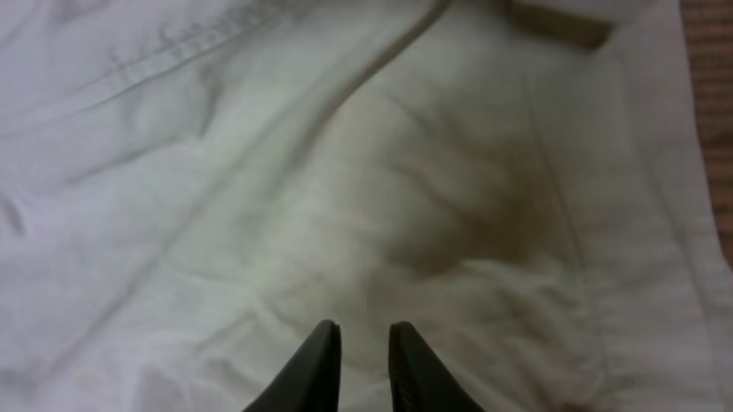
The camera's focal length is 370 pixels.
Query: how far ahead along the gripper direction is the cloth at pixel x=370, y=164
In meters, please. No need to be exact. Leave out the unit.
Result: 0.07
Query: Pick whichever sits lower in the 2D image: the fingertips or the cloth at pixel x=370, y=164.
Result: the fingertips
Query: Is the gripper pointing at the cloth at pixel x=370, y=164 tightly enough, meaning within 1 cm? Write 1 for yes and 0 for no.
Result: 0
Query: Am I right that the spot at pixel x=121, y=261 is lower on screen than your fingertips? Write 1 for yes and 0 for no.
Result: 0
